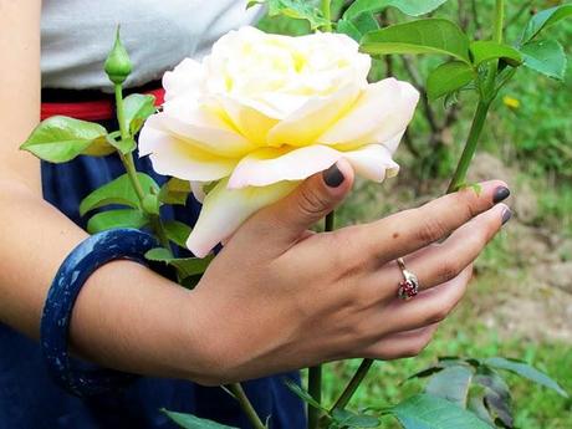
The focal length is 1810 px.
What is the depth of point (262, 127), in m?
0.81
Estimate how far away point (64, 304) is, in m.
0.89
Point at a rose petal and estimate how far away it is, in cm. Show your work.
Location: (309, 164)
Edge pixels: (234, 169), (392, 159)
Span in the image = sqrt((392 - 234)^2 + (169 - 159)^2) = 158 px
True span ≈ 7.1 cm
Distance from the camera = focal length * true span / span in the image = 1810 * 7.1 / 158 = 81.3 cm
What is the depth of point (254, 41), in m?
0.84
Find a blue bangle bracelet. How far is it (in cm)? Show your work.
Location: (67, 301)
Edge pixels: (64, 388), (106, 231)
Span in the image = sqrt((106 - 64)^2 + (388 - 231)^2) = 163 px
True span ≈ 8.0 cm
Distance from the camera = focal length * true span / span in the image = 1810 * 8.0 / 163 = 88.8 cm
